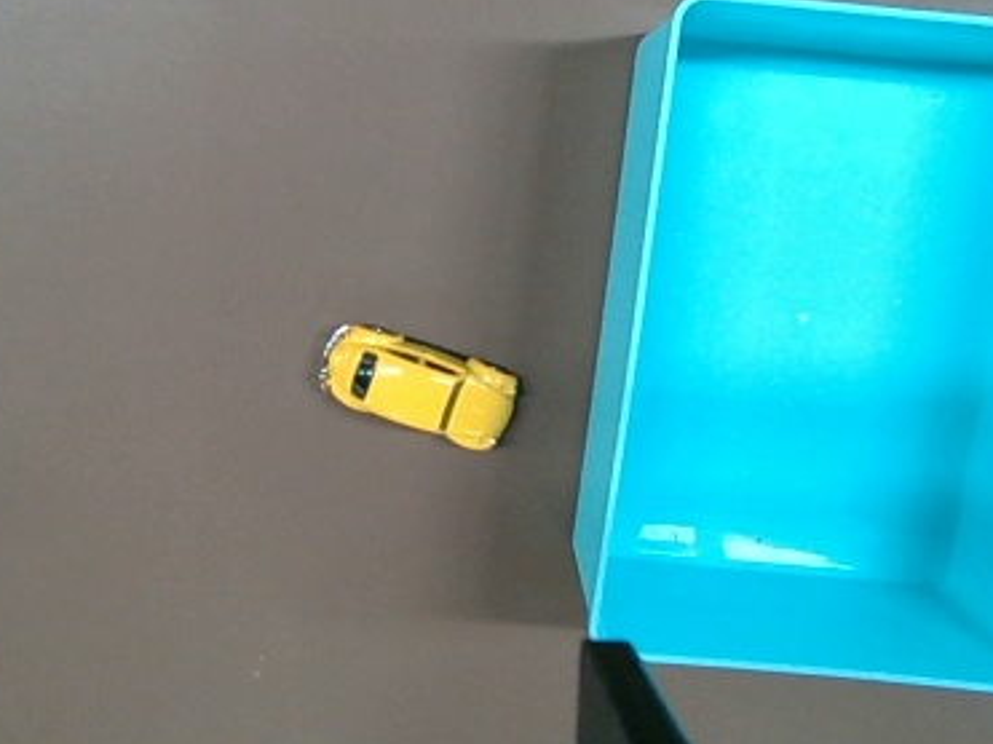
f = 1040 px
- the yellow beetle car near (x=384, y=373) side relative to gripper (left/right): Right.
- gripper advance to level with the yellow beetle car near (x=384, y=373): 15 inches.
